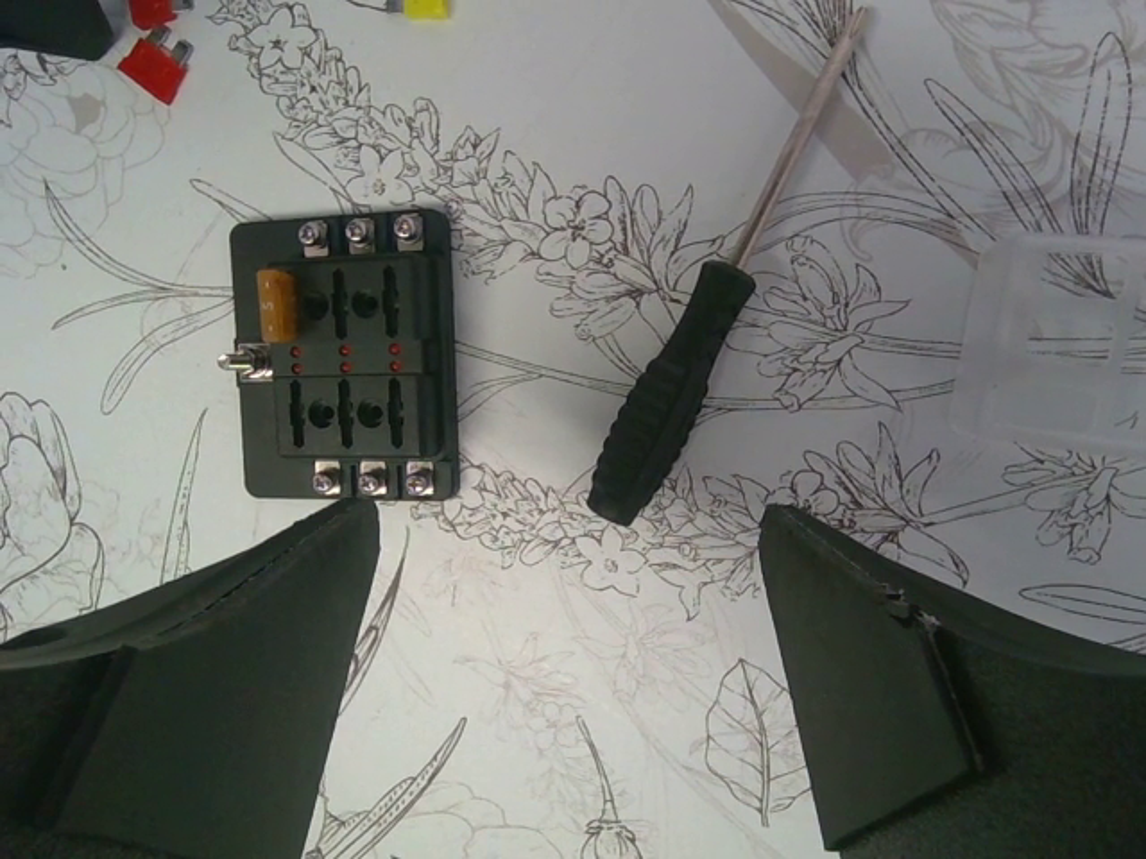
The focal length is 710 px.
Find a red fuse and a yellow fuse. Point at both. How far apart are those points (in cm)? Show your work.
Red fuse: at (156, 67), depth: about 21.7 cm
Yellow fuse: at (276, 285), depth: about 18.7 cm
Gap in the image plane: about 9.1 cm
Depth gap = 21.7 - 18.7 = 3.0 cm
Distance = sqrt(gap in the image plane^2 + depth gap^2) = sqrt(9.1^2 + 3.0^2) = 9.6 cm
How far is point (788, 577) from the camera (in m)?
0.134
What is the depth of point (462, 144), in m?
0.203
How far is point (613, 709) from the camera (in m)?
0.211
